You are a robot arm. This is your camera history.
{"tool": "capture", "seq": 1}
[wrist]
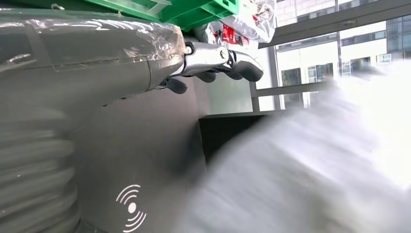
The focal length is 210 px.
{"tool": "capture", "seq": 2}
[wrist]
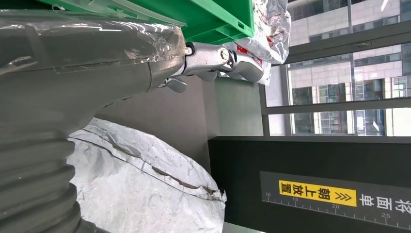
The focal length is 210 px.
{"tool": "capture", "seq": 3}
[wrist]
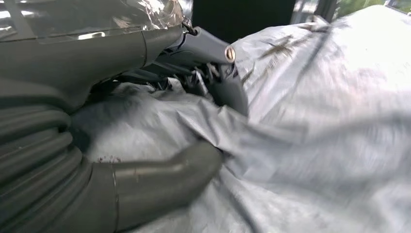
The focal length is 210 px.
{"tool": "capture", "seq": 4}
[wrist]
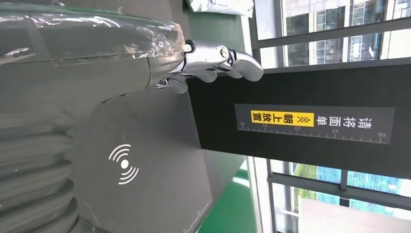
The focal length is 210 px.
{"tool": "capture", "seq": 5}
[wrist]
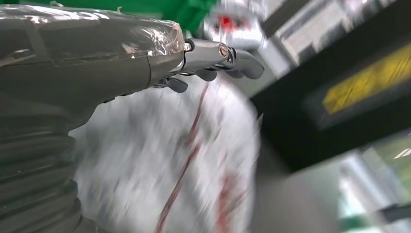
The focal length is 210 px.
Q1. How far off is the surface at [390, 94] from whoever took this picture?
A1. 0.233 m

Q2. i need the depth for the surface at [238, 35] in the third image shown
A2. 0.306 m

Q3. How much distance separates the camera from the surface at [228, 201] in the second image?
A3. 0.341 m

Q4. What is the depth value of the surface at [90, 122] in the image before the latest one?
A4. 0.232 m

